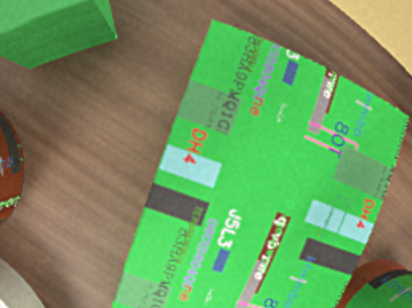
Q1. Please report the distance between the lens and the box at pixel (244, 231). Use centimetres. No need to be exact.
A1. 11 cm

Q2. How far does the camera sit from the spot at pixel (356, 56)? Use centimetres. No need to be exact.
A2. 14 cm

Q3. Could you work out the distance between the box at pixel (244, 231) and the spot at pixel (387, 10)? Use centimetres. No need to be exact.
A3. 14 cm

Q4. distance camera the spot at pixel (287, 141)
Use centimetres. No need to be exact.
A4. 11 cm

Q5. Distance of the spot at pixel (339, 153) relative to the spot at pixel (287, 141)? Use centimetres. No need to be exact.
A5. 2 cm

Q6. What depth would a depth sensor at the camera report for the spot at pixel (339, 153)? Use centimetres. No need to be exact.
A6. 11 cm

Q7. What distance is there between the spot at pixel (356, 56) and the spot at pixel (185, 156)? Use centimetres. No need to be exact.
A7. 10 cm

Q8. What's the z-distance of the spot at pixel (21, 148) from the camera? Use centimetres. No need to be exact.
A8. 13 cm

